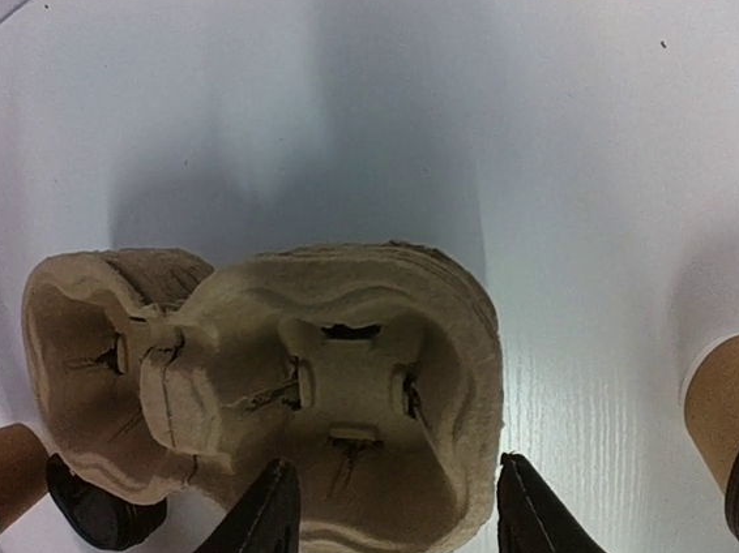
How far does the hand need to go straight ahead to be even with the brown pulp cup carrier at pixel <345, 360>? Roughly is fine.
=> 70 millimetres
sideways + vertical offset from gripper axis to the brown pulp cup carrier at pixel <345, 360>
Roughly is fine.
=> left by 19 millimetres / down by 21 millimetres
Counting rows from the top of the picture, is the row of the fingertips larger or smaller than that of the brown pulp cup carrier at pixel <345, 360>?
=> larger
